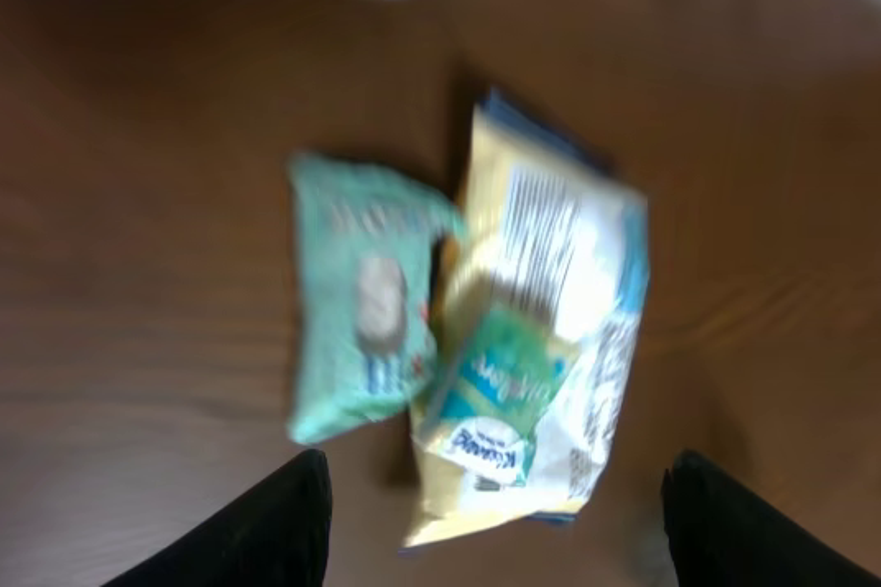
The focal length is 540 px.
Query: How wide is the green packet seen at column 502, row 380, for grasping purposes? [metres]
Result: Approximately 0.048m.
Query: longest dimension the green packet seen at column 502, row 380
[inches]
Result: 2.7in, roughly.
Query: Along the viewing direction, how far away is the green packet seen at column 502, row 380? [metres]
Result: Around 0.233m.
